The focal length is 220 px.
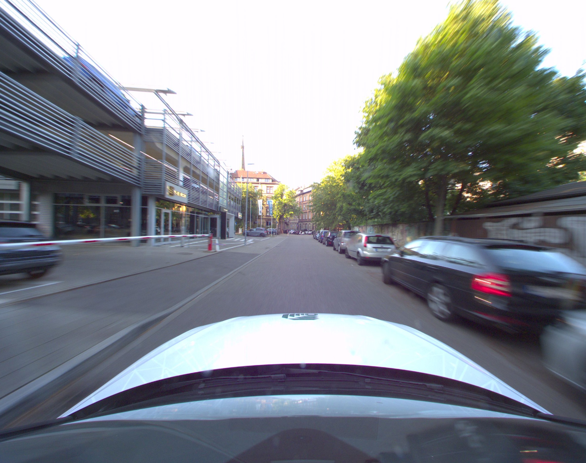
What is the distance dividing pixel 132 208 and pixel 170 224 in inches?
125

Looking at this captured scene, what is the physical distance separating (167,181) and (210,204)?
862 cm

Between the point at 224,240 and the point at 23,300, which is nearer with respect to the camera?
the point at 23,300

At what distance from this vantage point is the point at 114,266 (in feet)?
25.2

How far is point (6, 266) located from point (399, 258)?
28.7ft

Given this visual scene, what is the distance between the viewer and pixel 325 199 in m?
31.7

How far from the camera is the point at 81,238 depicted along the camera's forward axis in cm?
551

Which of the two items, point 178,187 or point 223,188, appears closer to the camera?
point 178,187

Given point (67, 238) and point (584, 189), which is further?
point (584, 189)

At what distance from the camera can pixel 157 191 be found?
1354 centimetres

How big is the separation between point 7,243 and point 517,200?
15.2m

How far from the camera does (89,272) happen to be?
264 inches

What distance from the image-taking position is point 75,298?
4266 mm

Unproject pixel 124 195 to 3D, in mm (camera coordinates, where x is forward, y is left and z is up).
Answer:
(13823, 10878, 2169)

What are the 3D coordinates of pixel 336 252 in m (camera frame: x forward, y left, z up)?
(15.41, -2.74, -1.53)

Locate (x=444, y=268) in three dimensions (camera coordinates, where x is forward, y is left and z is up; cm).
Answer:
(393, -265, -68)

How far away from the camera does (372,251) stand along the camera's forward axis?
9.39 m

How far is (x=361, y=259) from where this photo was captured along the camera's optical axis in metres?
9.60

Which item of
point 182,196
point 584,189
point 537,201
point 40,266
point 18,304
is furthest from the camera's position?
point 182,196

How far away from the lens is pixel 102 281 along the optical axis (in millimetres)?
5568

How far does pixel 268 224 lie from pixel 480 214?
68366 mm

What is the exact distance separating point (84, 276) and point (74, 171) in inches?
365

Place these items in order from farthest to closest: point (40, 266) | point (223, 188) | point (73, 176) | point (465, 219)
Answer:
1. point (223, 188)
2. point (73, 176)
3. point (465, 219)
4. point (40, 266)
